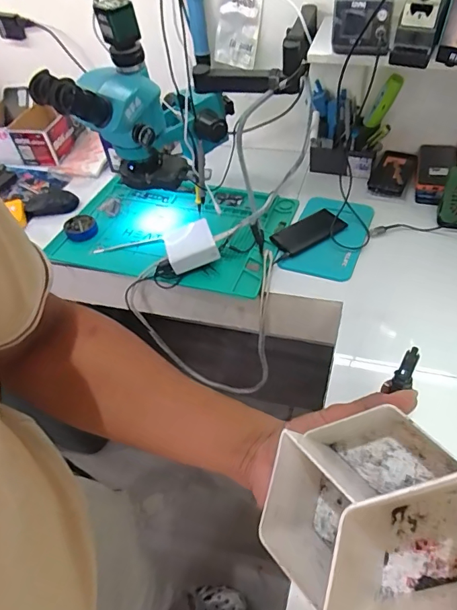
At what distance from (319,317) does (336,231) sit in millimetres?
184

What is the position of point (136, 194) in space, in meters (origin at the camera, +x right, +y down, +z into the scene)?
(-0.195, -0.239, 0.978)

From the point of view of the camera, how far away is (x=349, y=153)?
0.931m

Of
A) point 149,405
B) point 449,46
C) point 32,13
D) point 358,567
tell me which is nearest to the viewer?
point 358,567

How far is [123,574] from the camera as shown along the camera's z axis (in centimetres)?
51.6

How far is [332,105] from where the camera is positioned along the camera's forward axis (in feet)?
2.976

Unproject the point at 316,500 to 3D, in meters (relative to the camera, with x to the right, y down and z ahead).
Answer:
(0.063, 0.136, 0.299)

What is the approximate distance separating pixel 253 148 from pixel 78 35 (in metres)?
0.438

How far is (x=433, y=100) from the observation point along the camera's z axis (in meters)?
0.826

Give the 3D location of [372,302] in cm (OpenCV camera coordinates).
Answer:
(28.0, -0.6, 82.0)

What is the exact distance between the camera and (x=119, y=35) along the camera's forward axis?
2.113 feet

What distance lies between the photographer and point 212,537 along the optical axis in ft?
4.246

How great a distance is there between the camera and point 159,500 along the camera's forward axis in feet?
4.449

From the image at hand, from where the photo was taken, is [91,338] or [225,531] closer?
[91,338]

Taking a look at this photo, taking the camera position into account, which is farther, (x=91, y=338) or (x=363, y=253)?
(x=363, y=253)

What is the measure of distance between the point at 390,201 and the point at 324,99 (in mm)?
255

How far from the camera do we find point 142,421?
14.72 inches

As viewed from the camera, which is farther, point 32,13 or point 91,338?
point 32,13

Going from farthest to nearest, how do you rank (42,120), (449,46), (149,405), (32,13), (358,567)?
(42,120) → (32,13) → (449,46) → (149,405) → (358,567)

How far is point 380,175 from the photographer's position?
926mm

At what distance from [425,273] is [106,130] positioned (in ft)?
1.954

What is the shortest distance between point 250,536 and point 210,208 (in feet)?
3.151

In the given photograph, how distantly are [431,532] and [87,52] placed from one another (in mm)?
1100
